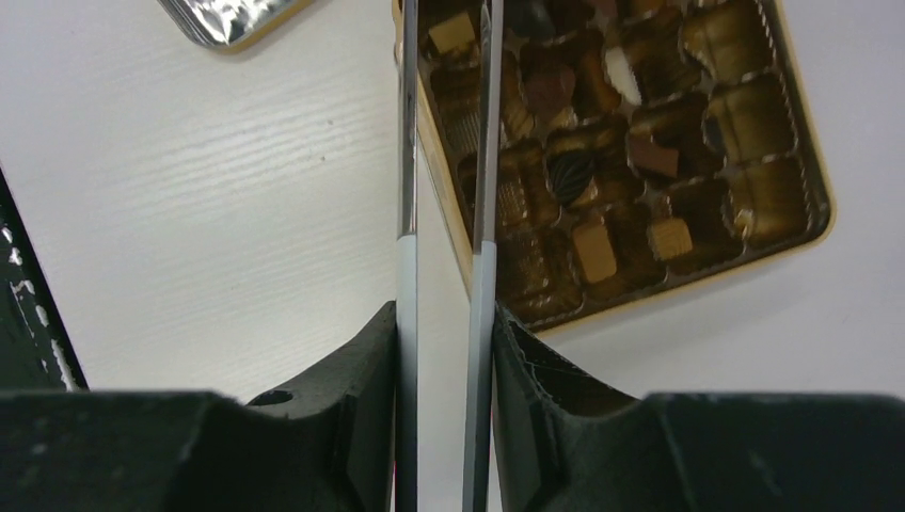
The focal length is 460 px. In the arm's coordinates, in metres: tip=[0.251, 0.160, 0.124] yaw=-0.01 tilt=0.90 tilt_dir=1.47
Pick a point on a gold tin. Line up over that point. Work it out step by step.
Gold tin: at (630, 224)
Going straight down, the gripper lands at: (425, 289)
Gap right in the image ≈ 0.103 m
Gap up in the image ≈ 0.034 m
Image right, in the arm's axes = (cos(yaw), sin(yaw)) = (cos(-0.01), sin(-0.01)) = (1.000, -0.010)
Image up, in the arm's axes = (-sin(yaw), cos(yaw)) = (0.010, 1.000)
Move = gap right × image right + gap up × image up = 0.103 × (1.000, -0.010) + 0.034 × (0.010, 1.000) = (0.103, 0.033) m
New position = tip + move = (0.251, 0.160) + (0.103, 0.033) = (0.354, 0.193) m
Length of the move = √(0.103² + 0.033²) = 0.108 m
Lined up before moving (within 0.02 m)? 0.108 ≥ 0.02, so no
